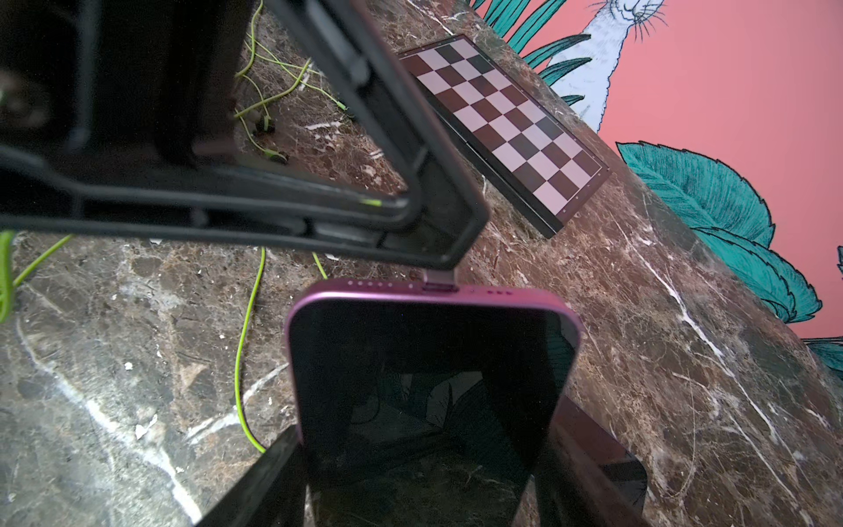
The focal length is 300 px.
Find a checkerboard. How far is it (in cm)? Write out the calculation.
Position in the image: (522, 150)
Edge pixels: (418, 48), (581, 206)
Size in pixels = √((581 − 418)² + (206 − 48)²) = 227 px
Actual size ≈ 27.4 cm
Depth = focal length × actual size / size in pixels = 300 × 27.4 / 227 = 36.2 cm
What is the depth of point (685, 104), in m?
0.410
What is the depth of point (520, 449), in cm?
8.2
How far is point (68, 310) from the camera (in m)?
0.193
